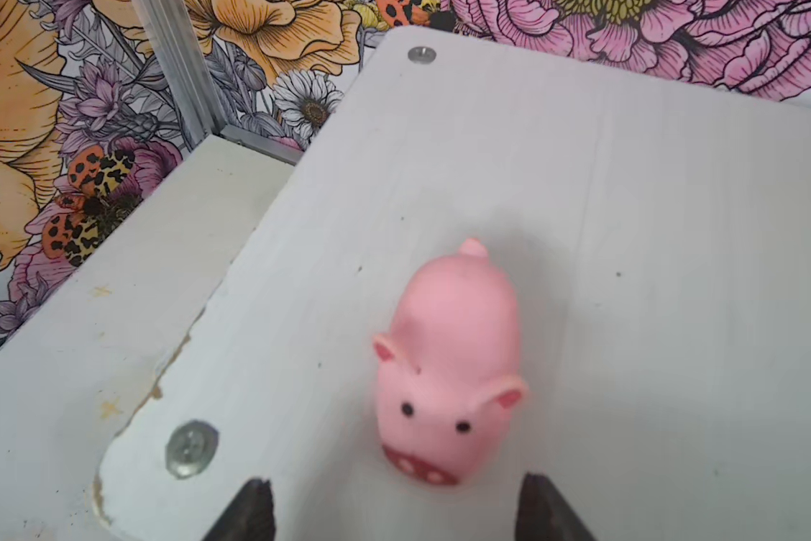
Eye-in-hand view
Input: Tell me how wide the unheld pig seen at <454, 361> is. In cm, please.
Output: ~3.0 centimeters
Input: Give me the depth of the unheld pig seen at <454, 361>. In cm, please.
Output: ~9.8 centimeters
